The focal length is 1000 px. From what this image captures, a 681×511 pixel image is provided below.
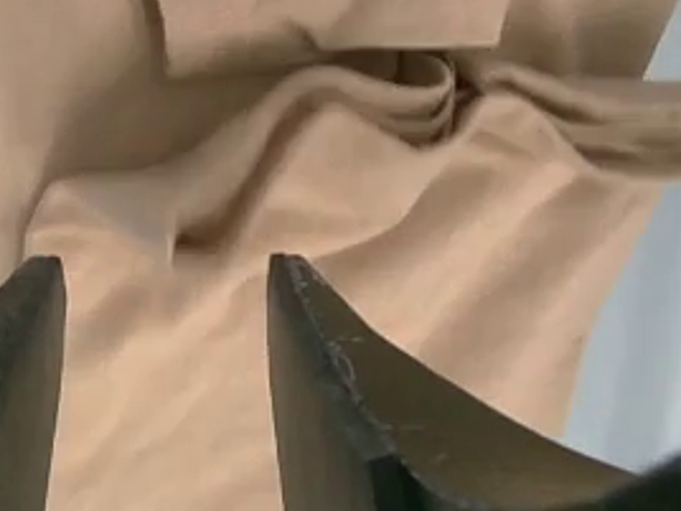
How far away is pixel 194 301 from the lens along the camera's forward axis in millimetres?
236

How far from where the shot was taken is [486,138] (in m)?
0.280

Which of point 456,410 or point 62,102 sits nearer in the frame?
point 456,410

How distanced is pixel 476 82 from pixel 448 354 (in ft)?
0.321

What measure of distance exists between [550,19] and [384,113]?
0.057m

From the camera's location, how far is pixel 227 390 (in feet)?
0.857

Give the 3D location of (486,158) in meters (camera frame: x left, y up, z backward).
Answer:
(-0.040, 0.028, -0.285)

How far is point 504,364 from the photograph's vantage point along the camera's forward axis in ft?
1.140

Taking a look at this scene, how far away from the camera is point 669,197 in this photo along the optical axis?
15.03 inches

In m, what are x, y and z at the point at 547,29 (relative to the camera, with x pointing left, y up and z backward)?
(-0.054, 0.061, -0.270)

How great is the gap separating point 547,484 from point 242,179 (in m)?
0.163

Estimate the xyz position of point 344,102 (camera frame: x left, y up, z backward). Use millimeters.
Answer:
(0, 37, -234)

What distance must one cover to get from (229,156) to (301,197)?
0.089 ft

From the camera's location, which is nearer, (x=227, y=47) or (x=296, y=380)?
(x=296, y=380)

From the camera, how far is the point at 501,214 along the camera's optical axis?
0.991 feet

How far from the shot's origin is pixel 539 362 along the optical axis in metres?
0.362

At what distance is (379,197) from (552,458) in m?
0.182

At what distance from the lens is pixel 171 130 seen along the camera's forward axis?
0.217 meters

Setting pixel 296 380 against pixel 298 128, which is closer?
pixel 296 380

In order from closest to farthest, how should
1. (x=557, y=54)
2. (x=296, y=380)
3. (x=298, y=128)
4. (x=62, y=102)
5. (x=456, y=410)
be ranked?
(x=456, y=410)
(x=296, y=380)
(x=62, y=102)
(x=298, y=128)
(x=557, y=54)

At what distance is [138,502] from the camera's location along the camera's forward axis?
0.261 metres

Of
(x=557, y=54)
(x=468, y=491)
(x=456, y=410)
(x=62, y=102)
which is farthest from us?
(x=557, y=54)

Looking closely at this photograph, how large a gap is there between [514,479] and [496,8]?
0.185 metres
